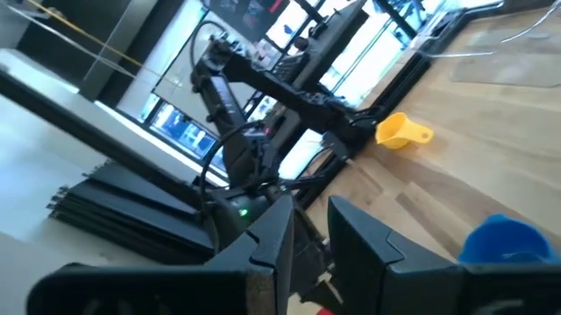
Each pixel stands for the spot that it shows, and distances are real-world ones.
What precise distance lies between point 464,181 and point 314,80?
2.471ft

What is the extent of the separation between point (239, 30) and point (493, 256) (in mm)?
1361

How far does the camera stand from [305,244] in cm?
30.5

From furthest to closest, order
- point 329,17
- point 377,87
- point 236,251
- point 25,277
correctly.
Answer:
point 25,277, point 329,17, point 377,87, point 236,251

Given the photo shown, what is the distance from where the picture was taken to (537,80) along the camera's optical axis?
40.6 cm

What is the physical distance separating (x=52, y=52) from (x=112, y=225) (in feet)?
7.117

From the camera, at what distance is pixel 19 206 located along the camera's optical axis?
95.46 inches

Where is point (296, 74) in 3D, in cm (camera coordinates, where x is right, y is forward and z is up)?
(4.4, 113.3, 33.7)

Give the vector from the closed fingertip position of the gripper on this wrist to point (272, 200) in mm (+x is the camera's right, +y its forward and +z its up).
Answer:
(-27, 246, -33)

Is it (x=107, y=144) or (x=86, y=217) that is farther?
(x=86, y=217)

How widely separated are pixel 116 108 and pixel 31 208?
58.86 inches

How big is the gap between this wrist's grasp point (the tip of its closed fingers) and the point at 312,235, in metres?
0.256

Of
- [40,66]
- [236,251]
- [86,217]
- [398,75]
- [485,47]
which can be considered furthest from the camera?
[40,66]

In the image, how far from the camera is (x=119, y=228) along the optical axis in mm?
2650

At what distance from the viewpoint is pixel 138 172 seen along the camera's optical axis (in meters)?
0.646

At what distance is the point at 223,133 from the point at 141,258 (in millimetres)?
2808

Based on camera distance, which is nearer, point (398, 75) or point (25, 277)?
point (398, 75)

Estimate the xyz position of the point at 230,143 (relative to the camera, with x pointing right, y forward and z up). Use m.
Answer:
(-0.081, 0.415, 0.022)

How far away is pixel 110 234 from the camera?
2.623 metres

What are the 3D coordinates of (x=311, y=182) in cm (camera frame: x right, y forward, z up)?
(6.7, 73.6, -6.0)

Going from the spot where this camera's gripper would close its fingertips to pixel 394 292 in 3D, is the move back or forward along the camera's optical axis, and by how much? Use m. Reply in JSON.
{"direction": "back", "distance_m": 0.054}

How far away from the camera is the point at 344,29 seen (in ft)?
3.370

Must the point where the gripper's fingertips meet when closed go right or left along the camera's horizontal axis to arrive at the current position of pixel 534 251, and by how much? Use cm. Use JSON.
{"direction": "right", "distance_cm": 24.1}

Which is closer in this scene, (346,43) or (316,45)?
(346,43)

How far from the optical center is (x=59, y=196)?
2.582 meters

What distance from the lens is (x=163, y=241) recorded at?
2.765 metres

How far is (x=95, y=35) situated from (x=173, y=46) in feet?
2.725
